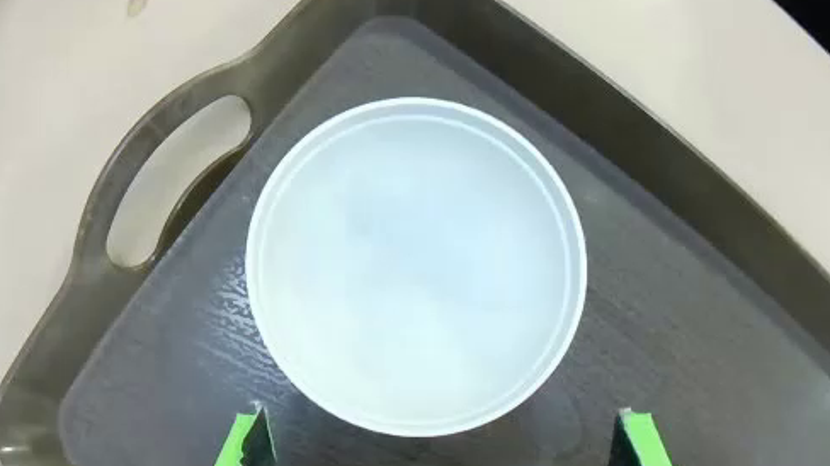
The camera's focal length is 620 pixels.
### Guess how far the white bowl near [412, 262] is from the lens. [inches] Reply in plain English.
From the viewpoint of this photo, the white bowl near [412, 262] is 9.6 in away.

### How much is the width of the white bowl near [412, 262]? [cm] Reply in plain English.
The white bowl near [412, 262] measures 11.4 cm across.

